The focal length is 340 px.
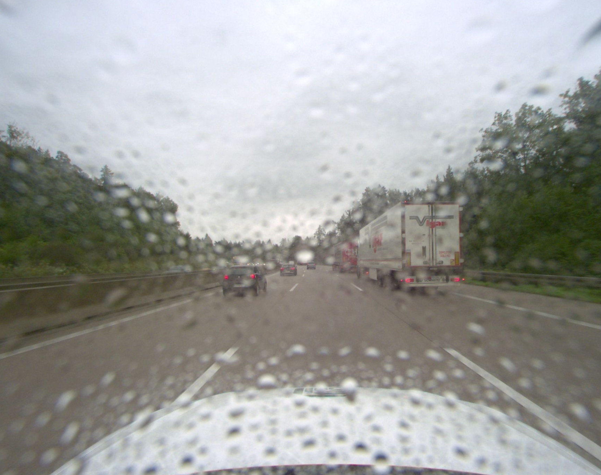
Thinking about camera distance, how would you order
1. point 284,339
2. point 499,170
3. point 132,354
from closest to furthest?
1. point 132,354
2. point 284,339
3. point 499,170

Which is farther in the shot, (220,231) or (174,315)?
(220,231)

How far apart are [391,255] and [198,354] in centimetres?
948

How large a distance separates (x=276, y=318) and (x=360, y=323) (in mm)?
2349

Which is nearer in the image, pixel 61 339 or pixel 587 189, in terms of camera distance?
pixel 61 339

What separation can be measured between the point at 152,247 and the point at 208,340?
7231 centimetres

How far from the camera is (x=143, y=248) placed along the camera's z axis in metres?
66.3

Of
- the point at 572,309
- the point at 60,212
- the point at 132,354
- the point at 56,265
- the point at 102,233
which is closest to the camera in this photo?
the point at 132,354

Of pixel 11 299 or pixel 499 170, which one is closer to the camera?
pixel 11 299

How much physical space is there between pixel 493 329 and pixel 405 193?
7.42 metres

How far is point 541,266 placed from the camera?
1875 cm

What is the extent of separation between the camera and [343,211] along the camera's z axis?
41179 mm

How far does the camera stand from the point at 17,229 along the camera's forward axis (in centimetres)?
5590

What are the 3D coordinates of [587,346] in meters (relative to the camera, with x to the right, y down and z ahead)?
(4.89, 1.82, 5.41)

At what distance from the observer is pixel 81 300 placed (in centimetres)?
981

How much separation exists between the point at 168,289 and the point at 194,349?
998 cm

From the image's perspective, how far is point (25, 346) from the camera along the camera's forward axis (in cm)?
655

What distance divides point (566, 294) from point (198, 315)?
1320 cm

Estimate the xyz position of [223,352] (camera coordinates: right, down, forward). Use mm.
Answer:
(-1290, 1926, 5679)

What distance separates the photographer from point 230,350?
5.82 meters

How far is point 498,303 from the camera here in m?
10.9

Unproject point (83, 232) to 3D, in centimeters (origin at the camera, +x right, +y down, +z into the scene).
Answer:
(-4026, -79, 6549)

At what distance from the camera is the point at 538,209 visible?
23.2m
